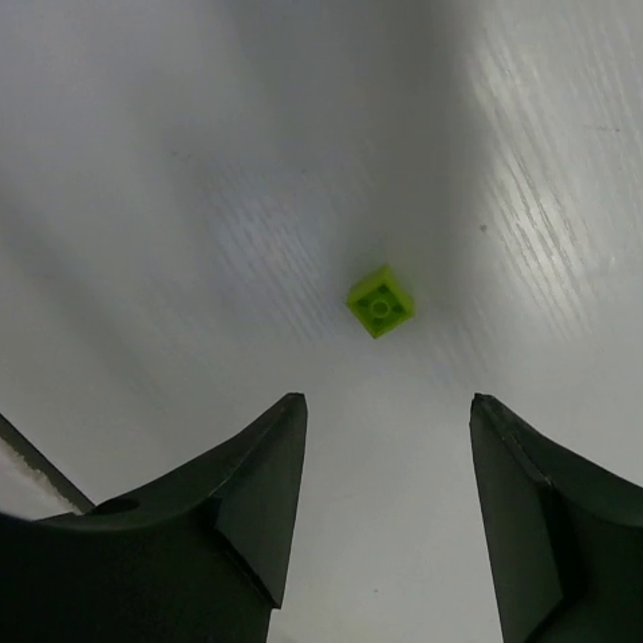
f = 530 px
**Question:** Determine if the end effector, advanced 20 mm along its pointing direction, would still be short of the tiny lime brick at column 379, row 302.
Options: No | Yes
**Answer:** Yes

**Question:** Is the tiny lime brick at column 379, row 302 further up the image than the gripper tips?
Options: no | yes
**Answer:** yes

